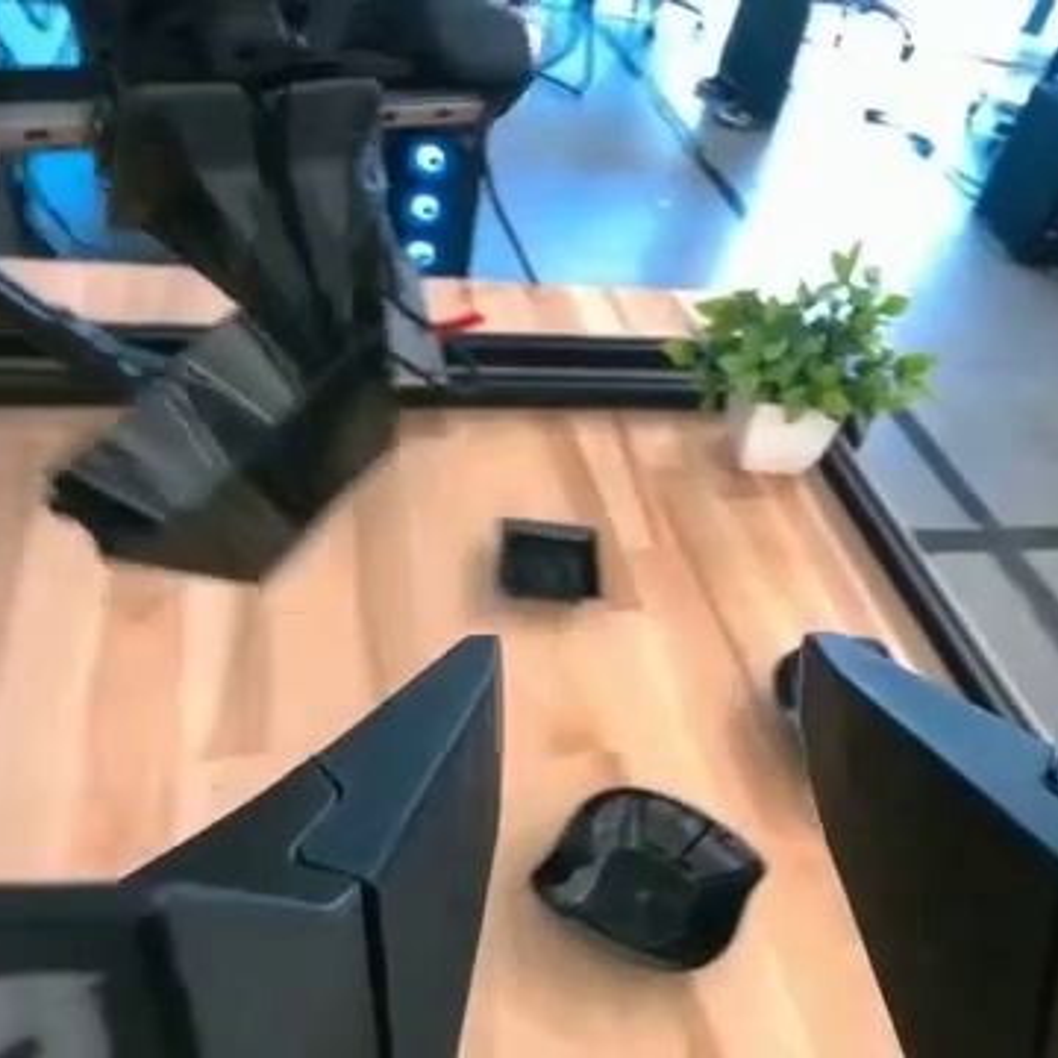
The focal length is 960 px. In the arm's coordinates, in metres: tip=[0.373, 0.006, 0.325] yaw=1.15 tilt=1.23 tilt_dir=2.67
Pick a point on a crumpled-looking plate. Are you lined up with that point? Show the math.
Crumpled-looking plate: pixel (648, 877)
Going straight down, the gripper lands: below the picture
Offset right in the picture ≈ 0.062 m
Offset up in the picture ≈ 0.159 m
Picture right, in the arm's axes = (cos(yaw), sin(yaw)) = (cos(1.15), sin(1.15)) = (0.408, 0.913)
Picture up, in the arm's axes = (-sin(yaw), cos(yaw)) = (-0.913, 0.408)
Move = offset right × picture right + offset up × picture up = 0.062 × (0.408, 0.913) + 0.159 × (-0.913, 0.408) = (-0.120, 0.121) m
Goal = tip + move = (0.373, 0.006) + (-0.120, 0.121) = (0.253, 0.127) m
Distance to move = √((-0.120)² + 0.121²) = 0.170 m
Lined up (within 0.02 m)? 0.170 ≥ 0.02, so no
